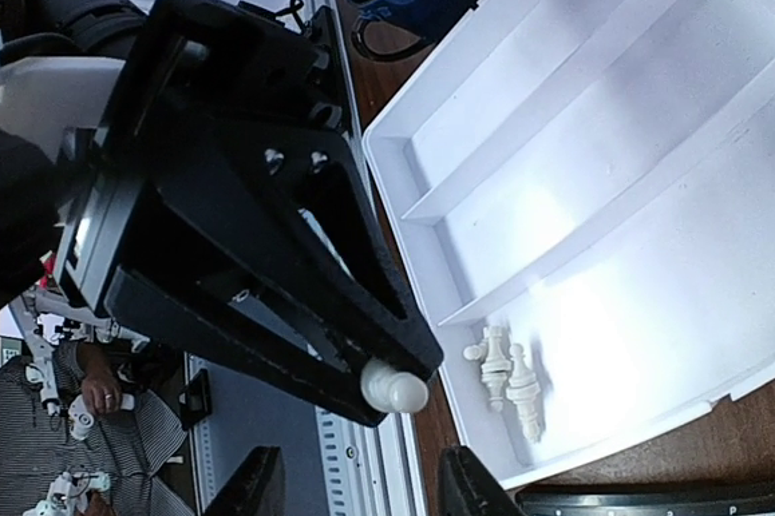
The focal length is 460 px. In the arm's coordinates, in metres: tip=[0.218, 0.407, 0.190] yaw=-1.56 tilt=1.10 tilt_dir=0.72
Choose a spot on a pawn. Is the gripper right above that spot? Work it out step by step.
Pawn: pixel (524, 391)
Where the gripper would land: (629, 397)
Gap right in the image ≈ -0.061 m
Gap up in the image ≈ 0.009 m
Image right, in the arm's axes = (cos(yaw), sin(yaw)) = (cos(-1.56), sin(-1.56)) = (0.011, -1.000)
Image up, in the arm's axes = (-sin(yaw), cos(yaw)) = (1.000, 0.011)
Move = gap right × image right + gap up × image up = -0.061 × (0.011, -1.000) + 0.009 × (1.000, 0.011) = (0.008, 0.061) m
New position = tip + move = (0.218, 0.407) + (0.008, 0.061) = (0.226, 0.468) m
Distance to move = √(0.008² + 0.061²) = 0.062 m
Lined up (within 0.02 m)? 0.062 ≥ 0.02, so no
